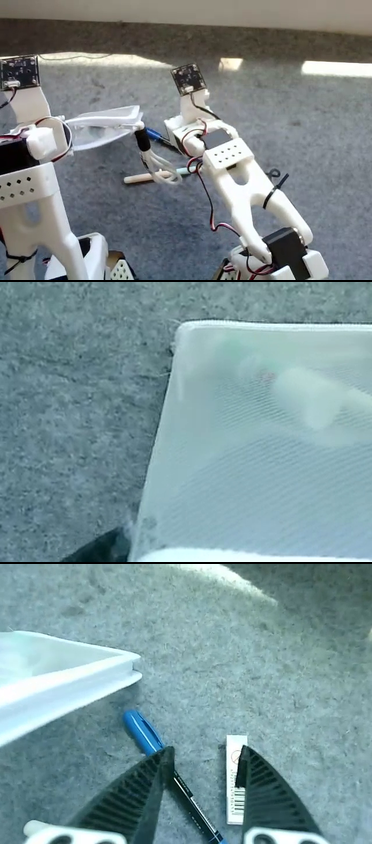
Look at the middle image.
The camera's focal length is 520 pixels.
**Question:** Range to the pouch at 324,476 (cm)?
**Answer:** Roughly 25.3 centimeters.

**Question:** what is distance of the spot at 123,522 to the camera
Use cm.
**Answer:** Close to 26.1 centimeters.

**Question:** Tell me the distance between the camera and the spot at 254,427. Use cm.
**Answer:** I'd say 25.7 centimeters.

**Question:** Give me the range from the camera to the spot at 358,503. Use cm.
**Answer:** 25.1 centimeters from the camera.

